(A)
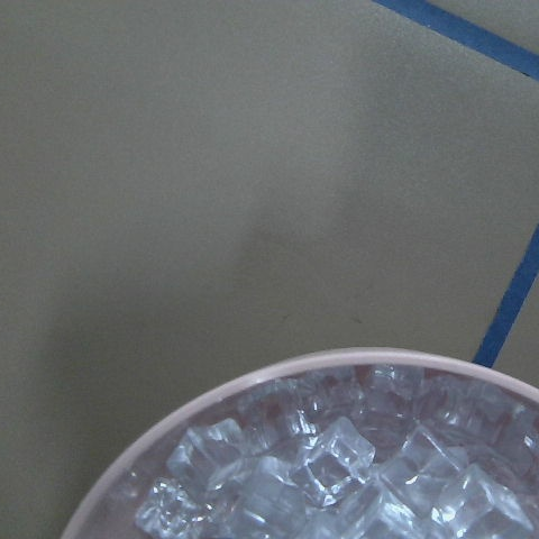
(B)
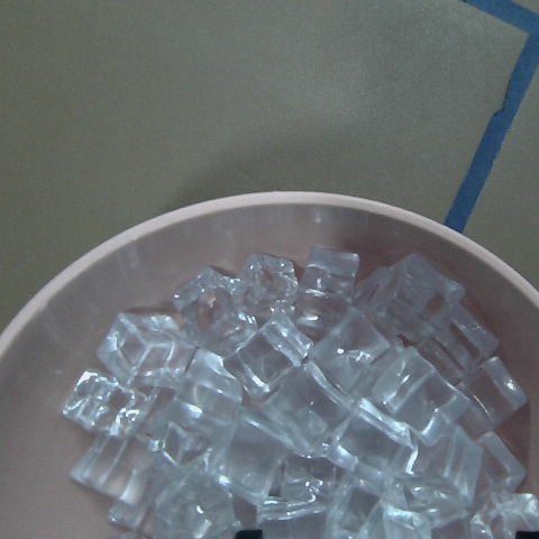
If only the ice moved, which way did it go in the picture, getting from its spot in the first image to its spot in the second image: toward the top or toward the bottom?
Toward the top
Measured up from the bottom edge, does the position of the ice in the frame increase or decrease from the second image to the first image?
Decrease
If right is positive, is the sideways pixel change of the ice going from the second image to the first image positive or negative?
Positive
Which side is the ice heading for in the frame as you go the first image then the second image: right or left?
Left
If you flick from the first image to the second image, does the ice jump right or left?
Left
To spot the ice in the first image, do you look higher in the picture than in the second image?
No
